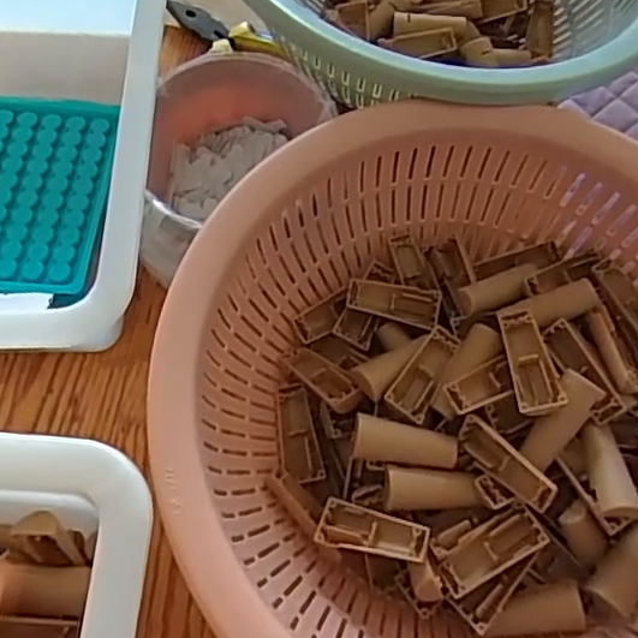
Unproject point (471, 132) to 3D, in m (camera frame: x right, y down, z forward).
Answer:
(0.079, -0.096, 0.359)

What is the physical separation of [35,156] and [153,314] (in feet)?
0.413

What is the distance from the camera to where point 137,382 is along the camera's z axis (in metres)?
0.426

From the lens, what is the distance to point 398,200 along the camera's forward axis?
0.402 meters

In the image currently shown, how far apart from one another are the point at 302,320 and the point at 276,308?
0.059ft

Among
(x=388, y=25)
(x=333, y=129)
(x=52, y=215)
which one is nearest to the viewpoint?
(x=333, y=129)

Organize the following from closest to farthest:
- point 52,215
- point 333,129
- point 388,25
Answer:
point 333,129, point 52,215, point 388,25

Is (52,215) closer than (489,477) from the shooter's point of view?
No

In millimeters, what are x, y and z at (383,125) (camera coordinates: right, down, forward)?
(33, -98, 352)

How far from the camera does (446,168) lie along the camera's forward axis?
38.7 cm

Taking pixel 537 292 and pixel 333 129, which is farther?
pixel 537 292

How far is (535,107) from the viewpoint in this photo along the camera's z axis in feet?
1.164

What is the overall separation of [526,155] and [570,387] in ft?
0.394

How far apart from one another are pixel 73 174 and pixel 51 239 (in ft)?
0.149

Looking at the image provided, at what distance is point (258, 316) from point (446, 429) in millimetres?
110

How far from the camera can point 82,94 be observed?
490 millimetres

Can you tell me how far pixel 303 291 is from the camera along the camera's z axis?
407mm

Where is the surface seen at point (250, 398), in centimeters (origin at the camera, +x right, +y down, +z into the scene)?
(-3.5, 3.8, 38.4)

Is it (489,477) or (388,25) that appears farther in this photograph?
(388,25)

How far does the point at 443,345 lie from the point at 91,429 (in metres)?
0.200

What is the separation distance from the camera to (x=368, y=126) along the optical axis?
35.1 centimetres

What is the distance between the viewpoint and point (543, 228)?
1.335 feet

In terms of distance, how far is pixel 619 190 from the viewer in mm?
362
